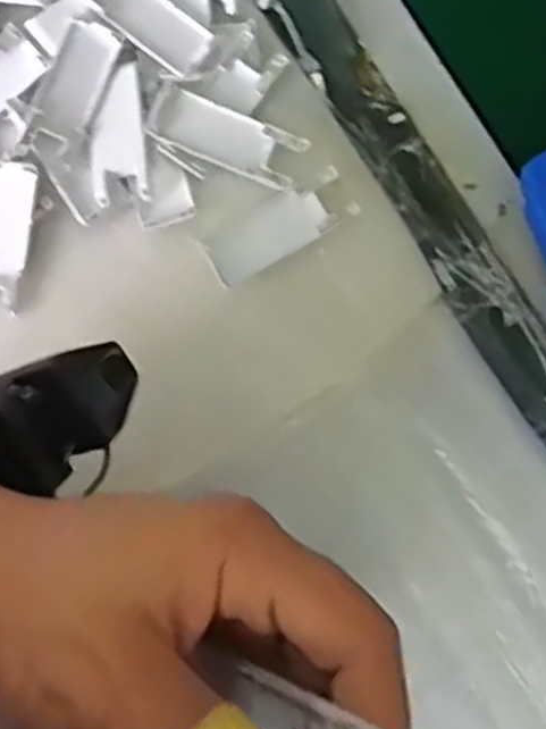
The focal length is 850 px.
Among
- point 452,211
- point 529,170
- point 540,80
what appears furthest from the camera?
point 540,80

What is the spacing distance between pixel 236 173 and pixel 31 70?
6.36 inches

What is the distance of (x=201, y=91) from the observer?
1.880ft

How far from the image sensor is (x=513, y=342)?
0.586m

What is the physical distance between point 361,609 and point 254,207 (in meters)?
0.392

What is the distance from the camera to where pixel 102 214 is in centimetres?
57.0

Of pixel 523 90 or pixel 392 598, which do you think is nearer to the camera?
pixel 392 598

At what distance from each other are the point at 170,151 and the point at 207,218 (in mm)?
52

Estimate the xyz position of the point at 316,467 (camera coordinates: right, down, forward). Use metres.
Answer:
(0.027, 0.064, 0.579)

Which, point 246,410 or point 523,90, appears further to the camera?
point 523,90

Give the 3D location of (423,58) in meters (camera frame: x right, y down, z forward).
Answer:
(0.112, -0.227, 0.611)

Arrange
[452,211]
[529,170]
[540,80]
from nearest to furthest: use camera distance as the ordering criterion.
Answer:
[529,170], [452,211], [540,80]

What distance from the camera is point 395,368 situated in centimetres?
57.8

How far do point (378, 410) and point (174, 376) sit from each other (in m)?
0.137

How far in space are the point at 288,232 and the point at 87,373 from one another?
1.023 feet

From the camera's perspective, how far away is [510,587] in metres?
0.574

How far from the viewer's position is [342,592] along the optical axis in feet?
0.702

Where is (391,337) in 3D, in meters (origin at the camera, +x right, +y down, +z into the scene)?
(0.078, -0.020, 0.574)

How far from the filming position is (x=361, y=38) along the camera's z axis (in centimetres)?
60.1

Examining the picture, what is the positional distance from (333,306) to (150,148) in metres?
0.163

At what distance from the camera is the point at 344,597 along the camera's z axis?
21.4cm

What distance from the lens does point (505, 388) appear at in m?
0.582

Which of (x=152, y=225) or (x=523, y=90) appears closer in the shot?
(x=152, y=225)
